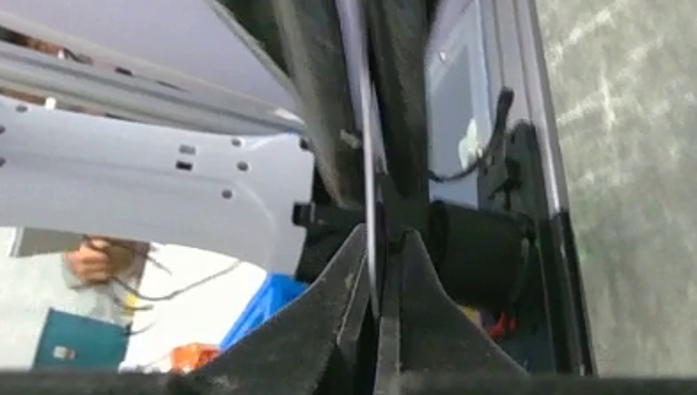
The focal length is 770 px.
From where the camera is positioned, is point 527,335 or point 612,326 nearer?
point 612,326

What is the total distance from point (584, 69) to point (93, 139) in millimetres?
290

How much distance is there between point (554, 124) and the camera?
494mm

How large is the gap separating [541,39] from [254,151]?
24.2 centimetres

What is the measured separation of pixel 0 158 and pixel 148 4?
0.36 metres

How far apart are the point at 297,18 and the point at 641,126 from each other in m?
0.33

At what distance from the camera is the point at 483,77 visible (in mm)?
613

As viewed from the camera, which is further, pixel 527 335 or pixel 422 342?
pixel 527 335

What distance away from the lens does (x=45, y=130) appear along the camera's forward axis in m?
0.40

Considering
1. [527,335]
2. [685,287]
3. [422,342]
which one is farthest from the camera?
[527,335]

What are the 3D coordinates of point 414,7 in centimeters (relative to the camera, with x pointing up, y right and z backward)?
(2.8, 1.0, -11.0)

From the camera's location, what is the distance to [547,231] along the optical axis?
0.46 m

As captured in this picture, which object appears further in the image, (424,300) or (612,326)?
(612,326)

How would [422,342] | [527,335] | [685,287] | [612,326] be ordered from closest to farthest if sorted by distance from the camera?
[422,342] < [685,287] < [612,326] < [527,335]

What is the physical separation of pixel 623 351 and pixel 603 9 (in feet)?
0.70

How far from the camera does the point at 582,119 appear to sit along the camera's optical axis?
0.46 m

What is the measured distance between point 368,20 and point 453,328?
45 millimetres

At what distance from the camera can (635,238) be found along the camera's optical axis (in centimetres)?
38.4

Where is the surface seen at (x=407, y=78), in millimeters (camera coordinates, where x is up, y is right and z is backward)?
(17, 9, -110)

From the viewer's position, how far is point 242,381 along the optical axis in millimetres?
77

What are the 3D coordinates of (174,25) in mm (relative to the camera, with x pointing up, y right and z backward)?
(163, -162, -732)

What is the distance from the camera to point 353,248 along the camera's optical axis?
0.13 m

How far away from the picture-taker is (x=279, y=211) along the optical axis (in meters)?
0.41
